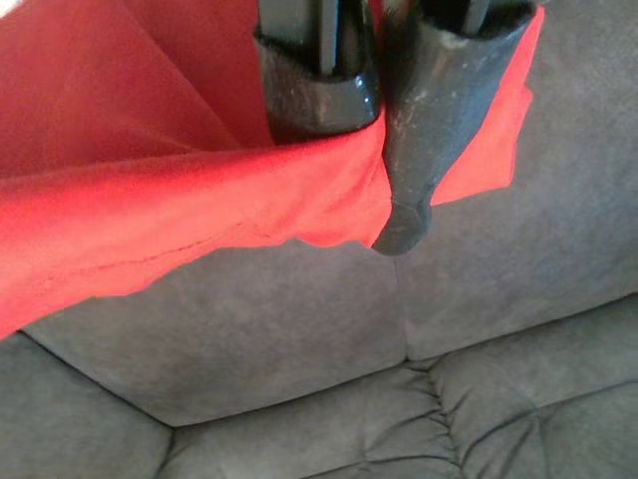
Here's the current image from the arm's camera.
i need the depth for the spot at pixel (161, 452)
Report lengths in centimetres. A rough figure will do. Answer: Approx. 74 centimetres
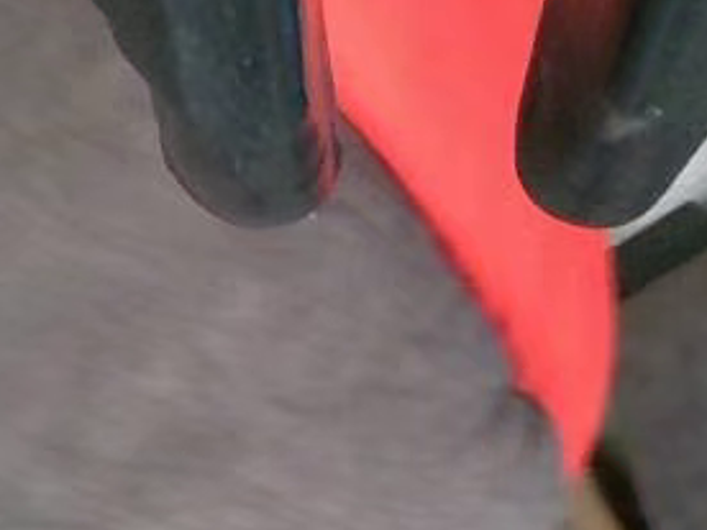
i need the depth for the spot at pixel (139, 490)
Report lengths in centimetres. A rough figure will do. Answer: Approx. 25 centimetres
